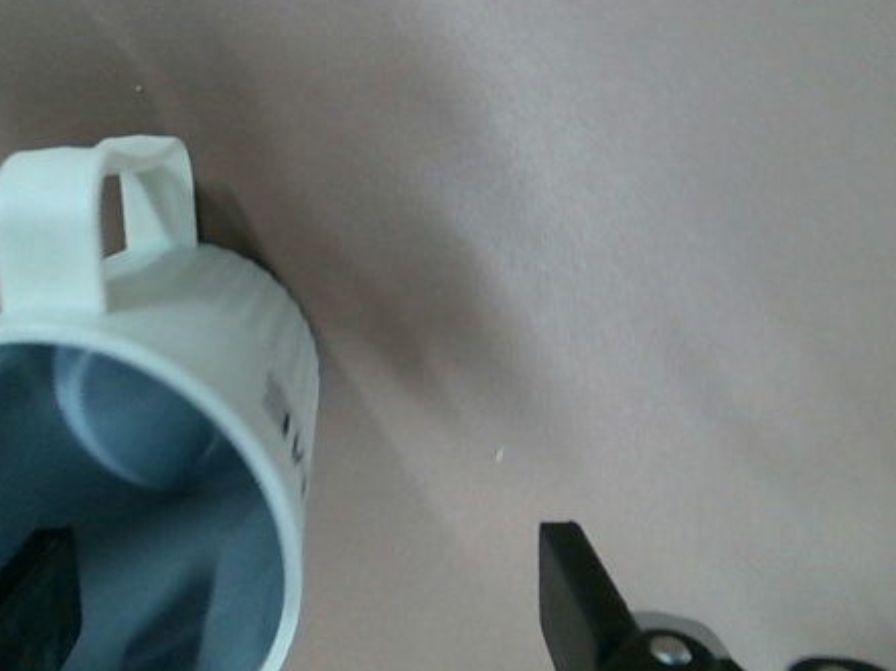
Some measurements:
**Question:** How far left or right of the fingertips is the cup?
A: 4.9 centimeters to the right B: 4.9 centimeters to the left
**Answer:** B

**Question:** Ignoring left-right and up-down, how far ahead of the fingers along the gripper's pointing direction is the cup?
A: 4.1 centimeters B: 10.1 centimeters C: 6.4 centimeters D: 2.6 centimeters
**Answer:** A

